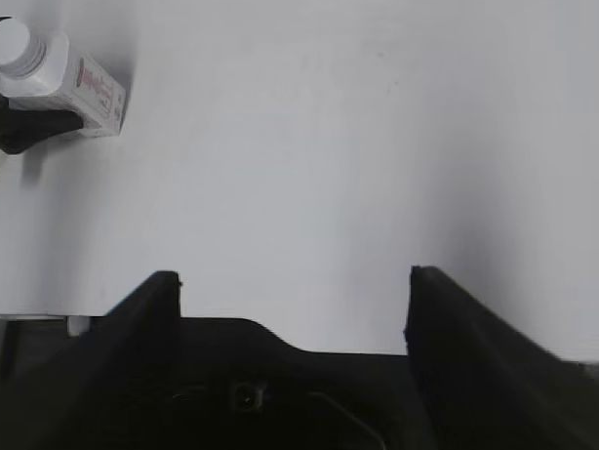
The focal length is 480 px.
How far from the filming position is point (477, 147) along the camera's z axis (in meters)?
0.382

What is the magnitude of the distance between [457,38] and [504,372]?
39.3cm

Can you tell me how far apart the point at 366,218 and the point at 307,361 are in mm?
125

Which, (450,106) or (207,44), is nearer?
(450,106)

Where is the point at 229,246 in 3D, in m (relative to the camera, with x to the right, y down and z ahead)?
(-0.059, 0.018, 0.406)

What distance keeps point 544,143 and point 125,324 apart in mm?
368

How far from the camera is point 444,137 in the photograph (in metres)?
0.390

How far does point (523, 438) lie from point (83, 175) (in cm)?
45.6

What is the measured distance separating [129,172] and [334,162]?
0.191 meters

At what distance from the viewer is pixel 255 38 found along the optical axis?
0.450 meters

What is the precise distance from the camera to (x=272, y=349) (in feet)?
1.268

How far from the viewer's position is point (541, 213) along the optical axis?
36.1 centimetres

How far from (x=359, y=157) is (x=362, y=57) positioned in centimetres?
9.6

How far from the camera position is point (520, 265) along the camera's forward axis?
1.167ft

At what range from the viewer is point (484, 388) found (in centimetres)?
8.0

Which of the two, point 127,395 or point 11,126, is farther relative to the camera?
point 11,126

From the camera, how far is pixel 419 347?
0.373ft

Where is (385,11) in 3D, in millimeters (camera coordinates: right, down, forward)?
(78, -194, 428)

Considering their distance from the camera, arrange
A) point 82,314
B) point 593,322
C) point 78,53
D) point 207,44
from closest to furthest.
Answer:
point 593,322, point 78,53, point 82,314, point 207,44

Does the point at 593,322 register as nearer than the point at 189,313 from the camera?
Yes

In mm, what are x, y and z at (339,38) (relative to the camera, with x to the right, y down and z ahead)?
(36, -170, 431)

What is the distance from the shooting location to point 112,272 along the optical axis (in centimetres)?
42.2

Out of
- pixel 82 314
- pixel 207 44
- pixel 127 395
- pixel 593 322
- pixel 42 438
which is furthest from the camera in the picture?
pixel 207 44
